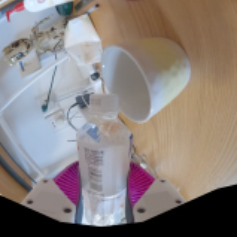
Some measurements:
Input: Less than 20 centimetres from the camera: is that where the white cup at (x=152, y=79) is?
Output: Yes
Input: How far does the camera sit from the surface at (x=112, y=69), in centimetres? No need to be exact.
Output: The camera is 16 centimetres from the surface at (x=112, y=69).
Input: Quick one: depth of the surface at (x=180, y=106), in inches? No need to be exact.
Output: I'd estimate 7 inches.
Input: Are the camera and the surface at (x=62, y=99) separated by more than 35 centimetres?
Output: Yes
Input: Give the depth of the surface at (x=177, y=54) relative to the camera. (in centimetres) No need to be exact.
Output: The surface at (x=177, y=54) sits about 12 centimetres away.
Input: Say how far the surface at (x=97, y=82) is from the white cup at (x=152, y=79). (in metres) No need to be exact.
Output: approx 0.31 metres
